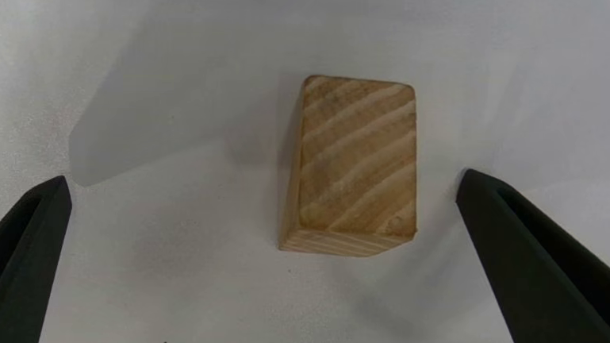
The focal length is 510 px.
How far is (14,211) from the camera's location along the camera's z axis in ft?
0.314

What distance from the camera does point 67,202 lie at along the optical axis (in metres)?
0.122

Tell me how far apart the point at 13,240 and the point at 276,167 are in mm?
63

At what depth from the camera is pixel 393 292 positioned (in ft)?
0.491

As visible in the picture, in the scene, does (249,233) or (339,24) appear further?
(249,233)

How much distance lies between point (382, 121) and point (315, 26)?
0.025m

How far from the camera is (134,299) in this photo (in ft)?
0.475

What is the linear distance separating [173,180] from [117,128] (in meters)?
0.019

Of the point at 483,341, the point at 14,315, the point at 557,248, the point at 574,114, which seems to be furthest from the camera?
the point at 483,341

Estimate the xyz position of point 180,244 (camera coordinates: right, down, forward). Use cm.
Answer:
(-3.4, 2.0, 13.7)

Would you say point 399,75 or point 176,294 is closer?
point 399,75

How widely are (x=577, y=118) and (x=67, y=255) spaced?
13.4 centimetres

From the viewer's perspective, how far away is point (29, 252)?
0.287 ft

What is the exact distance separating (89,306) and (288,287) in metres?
0.061

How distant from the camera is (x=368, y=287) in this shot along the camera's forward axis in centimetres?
14.9

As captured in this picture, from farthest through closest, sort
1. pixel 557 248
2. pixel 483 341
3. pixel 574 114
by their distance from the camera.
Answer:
pixel 483 341, pixel 574 114, pixel 557 248

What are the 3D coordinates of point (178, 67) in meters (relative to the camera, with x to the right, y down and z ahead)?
(-0.029, -0.023, 0.114)

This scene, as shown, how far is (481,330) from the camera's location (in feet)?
0.523

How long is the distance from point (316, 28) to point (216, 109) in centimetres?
2.9

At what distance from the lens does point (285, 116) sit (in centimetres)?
12.2

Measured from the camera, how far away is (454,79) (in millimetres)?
121

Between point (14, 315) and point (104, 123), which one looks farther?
point (104, 123)

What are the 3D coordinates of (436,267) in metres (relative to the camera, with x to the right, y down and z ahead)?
(0.036, 0.027, 0.147)
